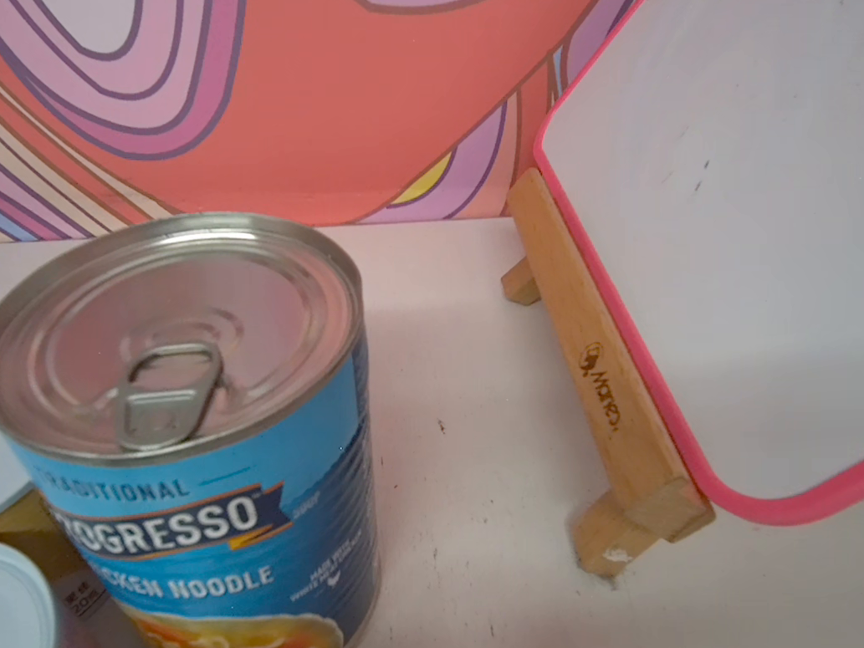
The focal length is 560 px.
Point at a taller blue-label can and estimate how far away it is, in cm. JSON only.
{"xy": [171, 364], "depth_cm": 12.4}
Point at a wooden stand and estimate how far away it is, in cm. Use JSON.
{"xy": [650, 507], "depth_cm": 16.2}
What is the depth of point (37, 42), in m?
0.353
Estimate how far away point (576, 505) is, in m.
0.225
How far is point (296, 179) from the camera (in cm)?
40.7
